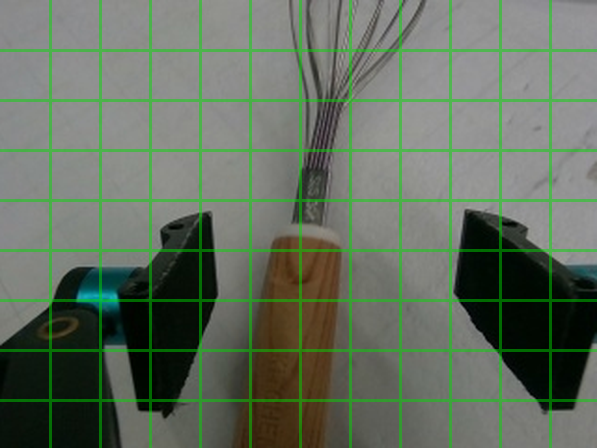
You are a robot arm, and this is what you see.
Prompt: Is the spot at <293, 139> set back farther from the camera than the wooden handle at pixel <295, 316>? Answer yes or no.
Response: Yes

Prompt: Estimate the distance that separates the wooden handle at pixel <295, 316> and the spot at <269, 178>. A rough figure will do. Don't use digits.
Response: Six centimetres

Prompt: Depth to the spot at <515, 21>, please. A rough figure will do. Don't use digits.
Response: Eighteen centimetres

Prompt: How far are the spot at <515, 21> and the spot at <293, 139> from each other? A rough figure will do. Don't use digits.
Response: Eleven centimetres

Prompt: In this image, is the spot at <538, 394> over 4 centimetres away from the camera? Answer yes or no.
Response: Yes

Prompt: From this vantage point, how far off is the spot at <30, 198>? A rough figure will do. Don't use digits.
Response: Fourteen centimetres

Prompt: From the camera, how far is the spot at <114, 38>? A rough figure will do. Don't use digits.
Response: Eighteen centimetres

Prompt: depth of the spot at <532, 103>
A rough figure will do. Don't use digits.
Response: Sixteen centimetres

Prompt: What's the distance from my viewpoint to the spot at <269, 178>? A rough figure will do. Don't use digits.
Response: Fifteen centimetres

